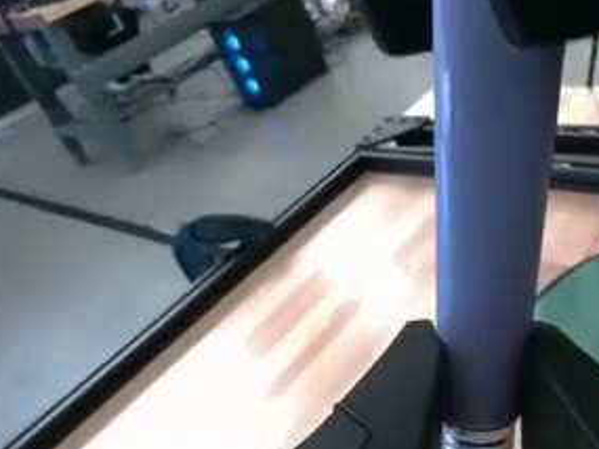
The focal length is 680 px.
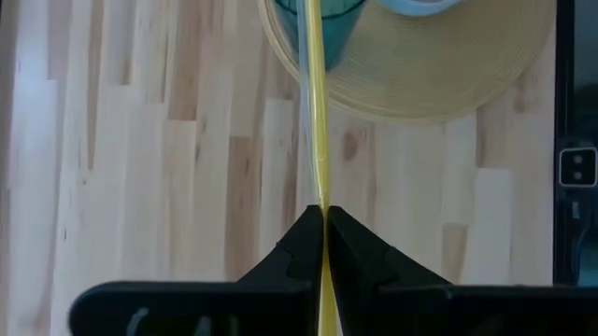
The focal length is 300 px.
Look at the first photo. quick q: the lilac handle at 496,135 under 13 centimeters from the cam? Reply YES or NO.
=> YES.
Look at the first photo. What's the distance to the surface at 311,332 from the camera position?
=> 52.5 centimeters.
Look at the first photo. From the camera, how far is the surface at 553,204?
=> 53.0 centimeters.
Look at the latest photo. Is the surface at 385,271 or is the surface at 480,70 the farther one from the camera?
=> The surface at 480,70.
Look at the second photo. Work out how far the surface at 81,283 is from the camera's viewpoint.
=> 38.9 centimeters.
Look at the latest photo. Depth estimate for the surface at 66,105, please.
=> 39.7 centimeters.
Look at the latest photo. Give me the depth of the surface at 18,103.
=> 39.9 centimeters.
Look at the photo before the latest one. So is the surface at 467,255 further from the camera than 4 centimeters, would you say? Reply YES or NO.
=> YES.
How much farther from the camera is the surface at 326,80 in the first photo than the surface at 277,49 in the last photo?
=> 331.2 centimeters.
